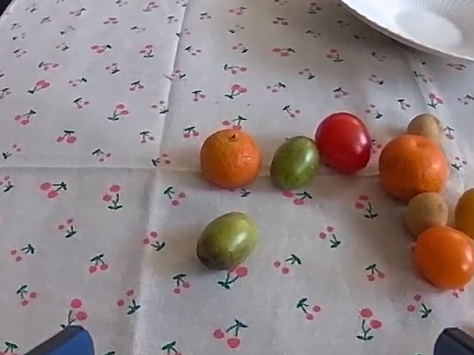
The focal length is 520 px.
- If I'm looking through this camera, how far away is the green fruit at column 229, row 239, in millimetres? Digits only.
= 275
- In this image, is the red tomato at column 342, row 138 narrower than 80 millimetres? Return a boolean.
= true
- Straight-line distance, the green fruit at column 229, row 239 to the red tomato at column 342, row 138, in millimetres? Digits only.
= 102
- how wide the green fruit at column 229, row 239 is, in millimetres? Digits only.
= 36
